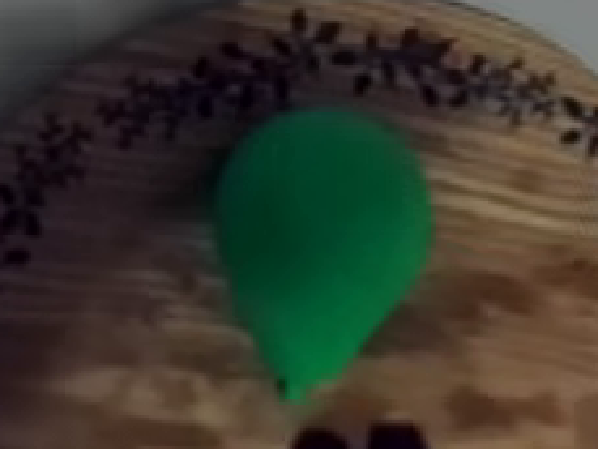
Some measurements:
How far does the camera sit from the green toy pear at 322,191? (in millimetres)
I'd estimate 264 millimetres.
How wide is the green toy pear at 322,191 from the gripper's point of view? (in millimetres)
About 59 millimetres across.
